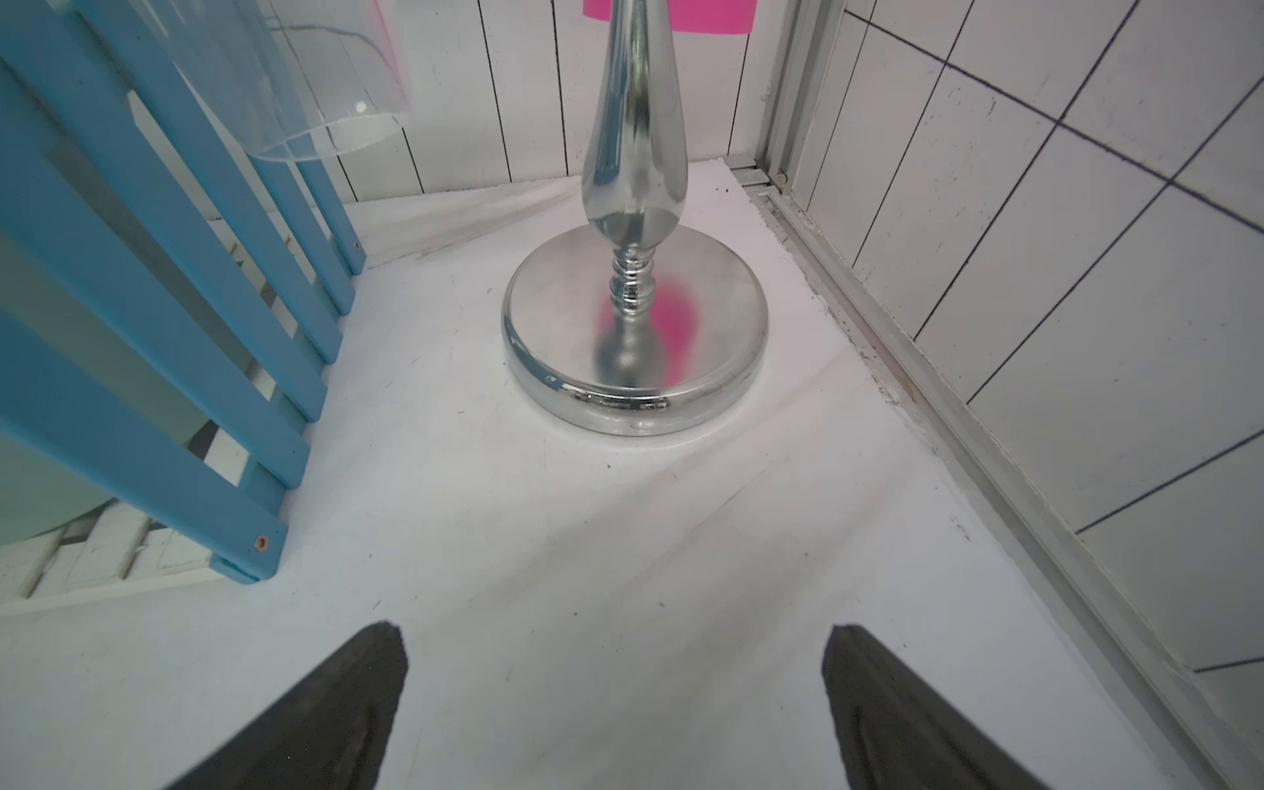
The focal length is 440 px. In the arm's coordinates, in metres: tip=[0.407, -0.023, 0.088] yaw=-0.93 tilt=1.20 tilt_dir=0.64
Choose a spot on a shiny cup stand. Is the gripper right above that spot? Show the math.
Shiny cup stand: pixel (660, 316)
Where the gripper would land: (623, 711)
Offset right in the picture ≈ 0.019 m
Offset up in the picture ≈ 0.156 m
Picture right, in the arm's axes = (cos(yaw), sin(yaw)) = (cos(-0.93), sin(-0.93)) = (0.598, -0.802)
Picture up, in the arm's axes = (-sin(yaw), cos(yaw)) = (0.802, 0.598)
Move = offset right × picture right + offset up × picture up = 0.019 × (0.598, -0.802) + 0.156 × (0.802, 0.598) = (0.136, 0.078) m
Goal = tip + move = (0.407, -0.023) + (0.136, 0.078) = (0.543, 0.055) m
Distance to move = √(0.136² + 0.078²) = 0.157 m
Lined up (within 0.02 m)? 0.157 ≥ 0.02, so no
